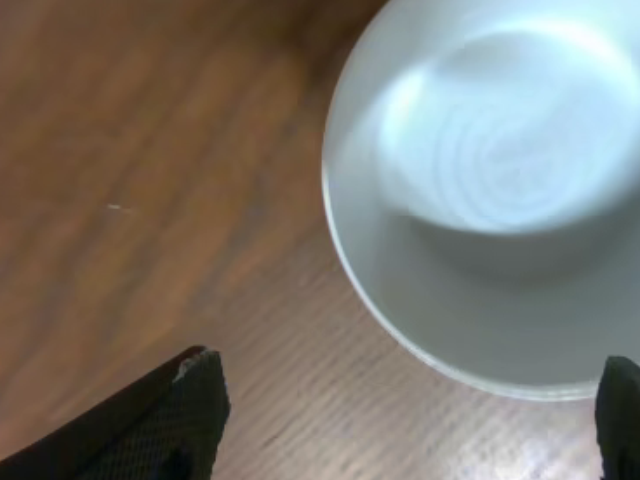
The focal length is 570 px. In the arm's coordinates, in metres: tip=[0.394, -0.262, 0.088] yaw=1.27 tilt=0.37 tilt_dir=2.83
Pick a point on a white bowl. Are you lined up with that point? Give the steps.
White bowl: at (560, 136)
Spot straight below the gripper: (402, 316)
Gap right in the image ≈ 0.051 m
Gap up in the image ≈ 0.048 m
Image right, in the arm's axes = (cos(yaw), sin(yaw)) = (cos(1.27), sin(1.27)) = (0.296, 0.955)
Image up, in the arm's axes = (-sin(yaw), cos(yaw)) = (-0.955, 0.296)
Move = gap right · image right + gap up · image up = 0.051 · (0.296, 0.955) + 0.048 · (-0.955, 0.296) = (-0.031, 0.063) m
New position = tip + move = (0.394, -0.262) + (-0.031, 0.063) = (0.363, -0.199) m
Distance to move = √((-0.031)² + 0.063²) = 0.070 m
Lined up (within 0.02 m)? 0.070 ≥ 0.02, so no
